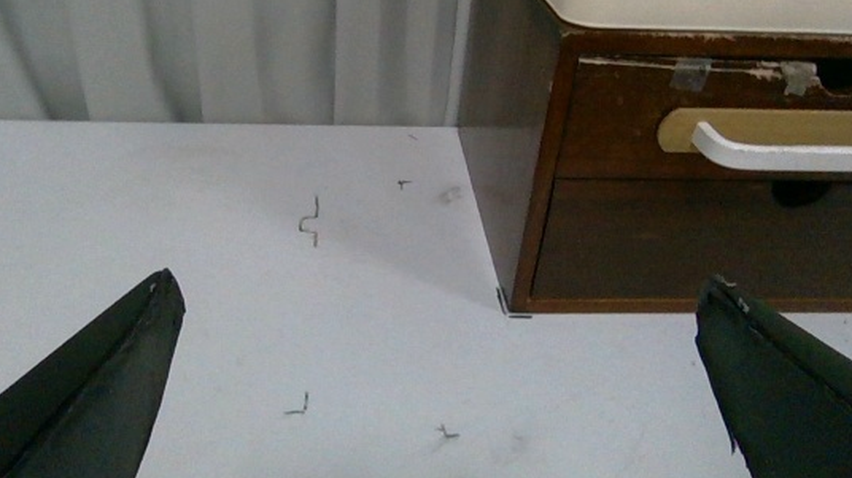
Is the drawer at pixel 620,97 right of the gripper or left of it? Answer in JSON.
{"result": "right"}
find the forward offset of the drawer at pixel 620,97 from the fingertips along the gripper's pointing direction
(Unit: millimeters) Answer in JSON.
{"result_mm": 253}
